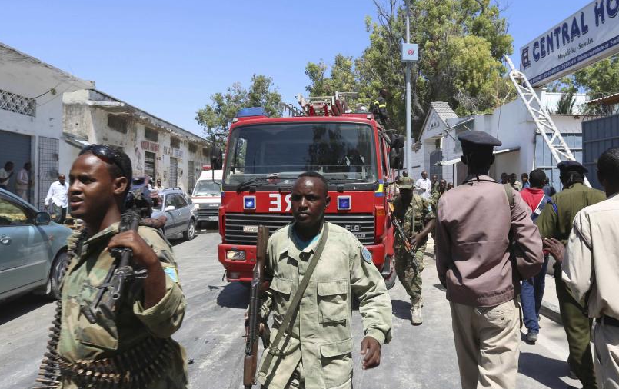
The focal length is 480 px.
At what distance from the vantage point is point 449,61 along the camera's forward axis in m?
27.1

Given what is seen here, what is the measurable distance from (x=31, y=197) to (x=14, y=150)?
1.52 metres

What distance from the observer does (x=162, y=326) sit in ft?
5.03

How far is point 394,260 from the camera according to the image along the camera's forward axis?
19.9 feet

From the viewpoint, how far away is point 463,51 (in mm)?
26129

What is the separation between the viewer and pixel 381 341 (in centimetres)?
215

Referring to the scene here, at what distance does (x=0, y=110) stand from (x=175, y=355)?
13982 millimetres

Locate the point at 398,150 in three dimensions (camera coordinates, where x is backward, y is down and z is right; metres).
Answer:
(-6.79, -0.63, 1.28)

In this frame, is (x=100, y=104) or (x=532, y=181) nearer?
(x=532, y=181)

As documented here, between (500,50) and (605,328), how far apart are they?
32.2 m

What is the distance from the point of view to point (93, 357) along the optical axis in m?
1.59

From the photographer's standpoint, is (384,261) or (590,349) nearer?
(590,349)

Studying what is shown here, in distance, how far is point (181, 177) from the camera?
94.0 ft

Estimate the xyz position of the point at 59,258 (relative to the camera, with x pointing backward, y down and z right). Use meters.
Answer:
(-6.65, 0.89, -3.47)

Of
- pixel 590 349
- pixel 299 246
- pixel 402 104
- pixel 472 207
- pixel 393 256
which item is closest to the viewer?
pixel 299 246

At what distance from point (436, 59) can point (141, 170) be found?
17433 millimetres

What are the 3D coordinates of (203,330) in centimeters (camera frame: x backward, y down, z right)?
(-537, 153, -120)

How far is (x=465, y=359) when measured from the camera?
285 centimetres

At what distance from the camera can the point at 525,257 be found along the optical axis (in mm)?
2686

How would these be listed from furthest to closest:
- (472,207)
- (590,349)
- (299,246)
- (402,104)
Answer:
1. (402,104)
2. (590,349)
3. (472,207)
4. (299,246)

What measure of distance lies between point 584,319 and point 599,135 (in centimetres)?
918

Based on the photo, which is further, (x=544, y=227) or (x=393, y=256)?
(x=393, y=256)

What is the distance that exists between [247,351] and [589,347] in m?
2.76
